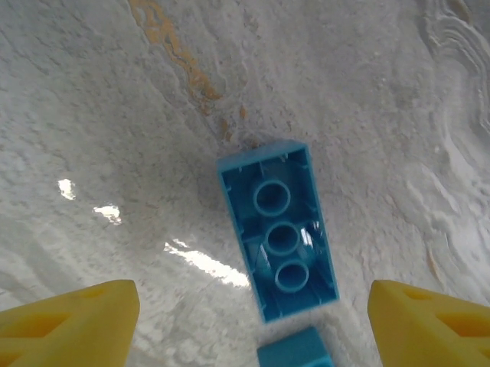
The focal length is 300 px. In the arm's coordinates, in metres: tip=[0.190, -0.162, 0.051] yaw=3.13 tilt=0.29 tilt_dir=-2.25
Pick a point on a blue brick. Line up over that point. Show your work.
Blue brick: at (302, 349)
Going straight down, the gripper lands at: (244, 269)
Error right in the image ≈ 0.028 m
Error up in the image ≈ -0.051 m
Image right, in the arm's axes = (cos(yaw), sin(yaw)) = (cos(3.13), sin(3.13)) = (-1.000, 0.012)
Image up, in the arm's axes = (-sin(yaw), cos(yaw)) = (-0.012, -1.000)
Move = error right × image right + error up × image up = 0.028 × (-1.000, 0.012) + (-0.051) × (-0.012, -1.000) = (-0.027, 0.051) m
Goal = tip + move = (0.190, -0.162) + (-0.027, 0.051) = (0.163, -0.111) m
Distance to move = √((-0.027)² + 0.051²) = 0.058 m
Lined up before moving (within 0.02 m)? 0.058 ≥ 0.02, so no
